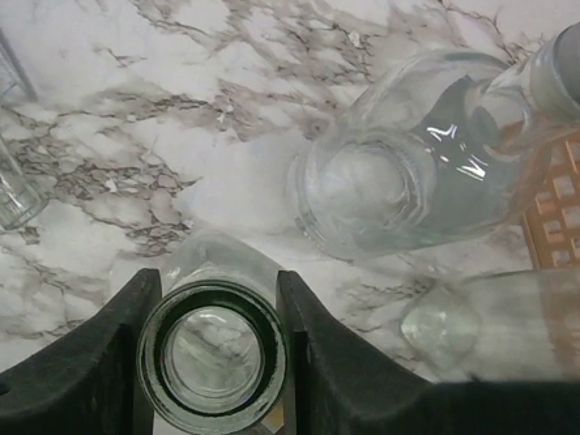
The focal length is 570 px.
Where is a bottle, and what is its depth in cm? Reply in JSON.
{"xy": [422, 169], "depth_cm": 25.5}
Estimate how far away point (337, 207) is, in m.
0.319
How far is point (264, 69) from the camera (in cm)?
39.8
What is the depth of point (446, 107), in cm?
23.8
